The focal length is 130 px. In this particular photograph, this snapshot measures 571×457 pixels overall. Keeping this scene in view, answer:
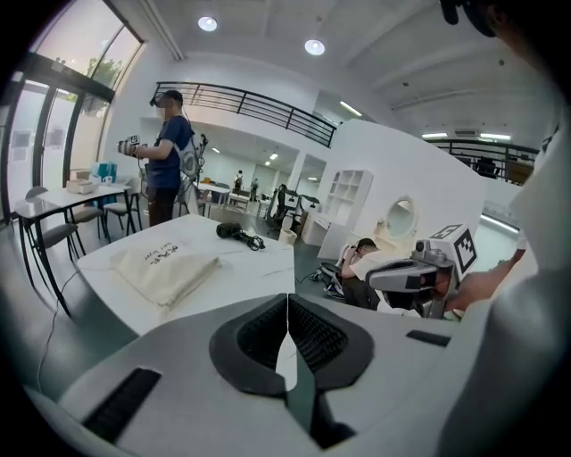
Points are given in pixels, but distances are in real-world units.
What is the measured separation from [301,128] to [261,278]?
469.6cm

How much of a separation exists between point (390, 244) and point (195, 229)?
7.560 feet

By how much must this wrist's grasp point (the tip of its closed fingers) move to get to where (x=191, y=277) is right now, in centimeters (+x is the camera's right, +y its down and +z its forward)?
(-27.3, 8.5, 20.7)

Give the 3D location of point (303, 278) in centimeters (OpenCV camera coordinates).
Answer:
(23.8, 71.7, 179.8)

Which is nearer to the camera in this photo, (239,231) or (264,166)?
(239,231)

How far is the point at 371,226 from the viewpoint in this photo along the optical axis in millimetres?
2210

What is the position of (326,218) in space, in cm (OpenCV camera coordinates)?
(83.4, -19.3, 271.6)

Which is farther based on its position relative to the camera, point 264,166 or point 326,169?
point 264,166

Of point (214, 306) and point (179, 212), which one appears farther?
point (179, 212)

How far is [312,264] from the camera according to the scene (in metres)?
2.284

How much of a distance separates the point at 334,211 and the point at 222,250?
3002 mm

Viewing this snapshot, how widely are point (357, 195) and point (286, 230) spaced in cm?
151.7

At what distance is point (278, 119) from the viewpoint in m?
3.453

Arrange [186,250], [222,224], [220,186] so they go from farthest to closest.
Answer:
[220,186]
[222,224]
[186,250]

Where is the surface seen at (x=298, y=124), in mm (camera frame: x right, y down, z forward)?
(377, -3305, 3689)

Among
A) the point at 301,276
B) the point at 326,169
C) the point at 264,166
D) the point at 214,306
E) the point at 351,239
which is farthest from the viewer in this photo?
the point at 264,166

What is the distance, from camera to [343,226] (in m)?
2.500

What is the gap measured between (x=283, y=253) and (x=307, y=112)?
4.875 metres

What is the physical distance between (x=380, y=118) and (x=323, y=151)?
3.181 metres

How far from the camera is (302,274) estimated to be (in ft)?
6.238

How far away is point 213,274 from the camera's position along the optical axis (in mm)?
401

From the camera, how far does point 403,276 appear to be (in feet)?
0.461

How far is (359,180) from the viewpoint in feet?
8.009

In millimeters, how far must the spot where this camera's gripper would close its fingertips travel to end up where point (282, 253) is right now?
589

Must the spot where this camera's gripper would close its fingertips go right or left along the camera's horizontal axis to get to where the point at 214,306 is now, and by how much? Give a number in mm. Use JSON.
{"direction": "left", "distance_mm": 195}

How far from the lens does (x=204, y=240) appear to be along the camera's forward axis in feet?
1.846

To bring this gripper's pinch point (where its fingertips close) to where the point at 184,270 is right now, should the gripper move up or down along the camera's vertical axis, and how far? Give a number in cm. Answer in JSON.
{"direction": "down", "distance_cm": 6.9}
